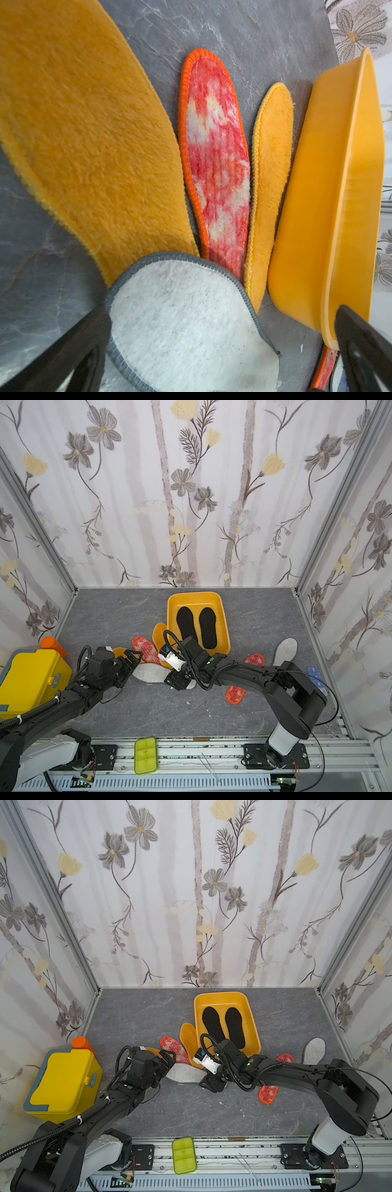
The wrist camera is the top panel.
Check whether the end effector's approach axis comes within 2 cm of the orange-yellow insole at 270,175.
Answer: no
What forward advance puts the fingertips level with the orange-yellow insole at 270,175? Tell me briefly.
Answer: Looks like 15.0 cm.
